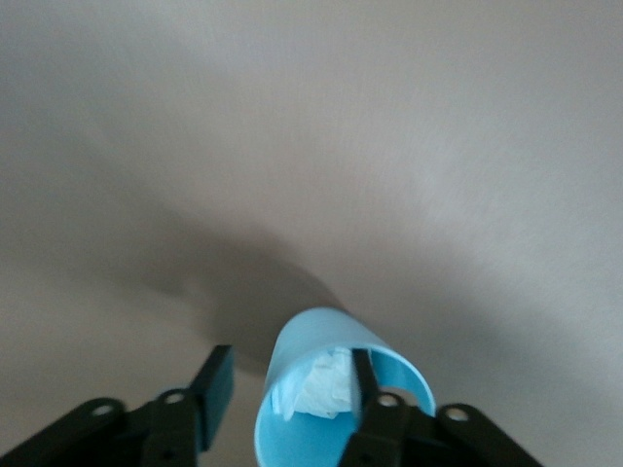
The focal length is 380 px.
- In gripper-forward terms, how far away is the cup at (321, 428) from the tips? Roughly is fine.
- 3 cm
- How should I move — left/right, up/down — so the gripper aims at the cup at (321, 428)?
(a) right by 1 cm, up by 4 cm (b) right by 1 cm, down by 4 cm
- b
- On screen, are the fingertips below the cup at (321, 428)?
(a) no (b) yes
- a
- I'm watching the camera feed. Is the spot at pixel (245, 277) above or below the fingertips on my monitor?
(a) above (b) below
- a
